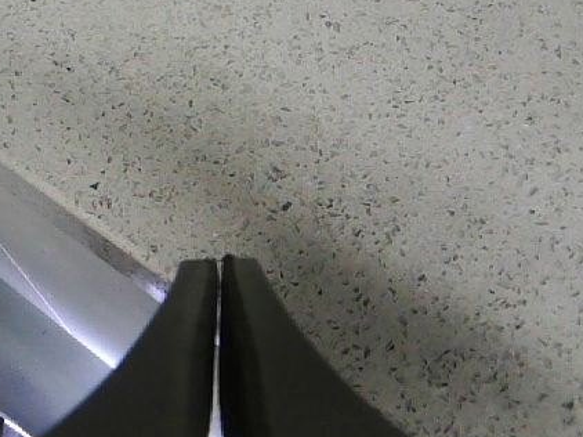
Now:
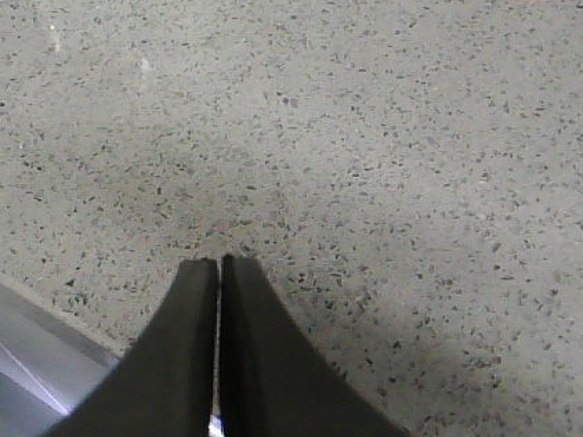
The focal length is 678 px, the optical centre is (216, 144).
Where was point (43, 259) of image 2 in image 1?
[68, 159]
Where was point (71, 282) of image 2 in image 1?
[95, 185]
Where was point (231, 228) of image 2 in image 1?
[261, 148]
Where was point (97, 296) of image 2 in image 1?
[121, 201]
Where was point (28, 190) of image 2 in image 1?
[56, 89]
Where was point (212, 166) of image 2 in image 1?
[246, 84]
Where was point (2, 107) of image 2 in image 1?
[32, 2]
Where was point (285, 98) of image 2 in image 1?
[328, 22]
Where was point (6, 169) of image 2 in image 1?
[34, 66]
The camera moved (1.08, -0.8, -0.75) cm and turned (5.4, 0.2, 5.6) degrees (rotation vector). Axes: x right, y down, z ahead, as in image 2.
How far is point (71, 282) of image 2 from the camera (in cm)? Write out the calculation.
Same point in image 1: (95, 185)
Lens distortion: small
With the camera's turn undone = (95, 185) rotated by (-5.4, -0.2, -5.6) degrees = (99, 262)
Shift in x = 99 - 71 = 28 px
Pixels from centre = 99 - 216 = -117 px
Depth = (focal length * move right - pixels from centre * move ahead) / shift = (678 * 1.08 - (-117) * (-0.75)) / 28 = (732.24 - 87.75) / 28 = 644.49 / 28 = 23.0 cm
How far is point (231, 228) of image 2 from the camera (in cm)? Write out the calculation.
Same point in image 1: (261, 148)
Lens distortion: small
With the camera's turn undone = (261, 148) rotated by (-5.4, -0.2, -5.6) degrees = (262, 208)
Shift in x = 262 - 231 = 31 px
Pixels from centre = 262 - 216 = 46 px
Depth = (focal length * move right - pixels from centre * move ahead) / shift = (678 * 1.08 - 46 * (-0.75)) / 31 = (732.24 - (-34.5)) / 31 = 766.74 / 31 = 24.7 cm
